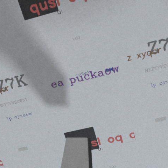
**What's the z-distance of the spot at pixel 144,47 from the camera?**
Around 120 mm.

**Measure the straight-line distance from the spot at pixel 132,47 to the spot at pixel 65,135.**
Around 56 mm.

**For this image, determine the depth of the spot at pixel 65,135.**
Around 138 mm.

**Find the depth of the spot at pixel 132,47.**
Around 120 mm.

